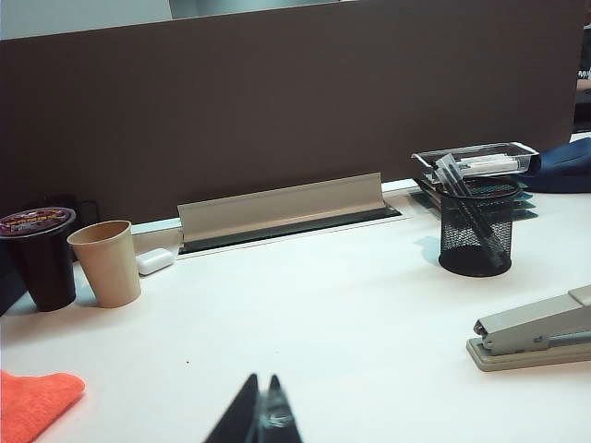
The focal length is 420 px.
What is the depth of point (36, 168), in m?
0.698
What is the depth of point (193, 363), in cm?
40.8
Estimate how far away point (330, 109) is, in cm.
74.8
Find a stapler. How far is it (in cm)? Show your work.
Location: (542, 332)
Endpoints: (527, 305), (534, 365)
Span in pixels = √((534 - 527)² + (365 - 305)²) = 60 px
True span ≈ 4.9 cm
Distance = focal length · true span / span in pixels = 420 · 4.9 / 60 = 34.3 cm
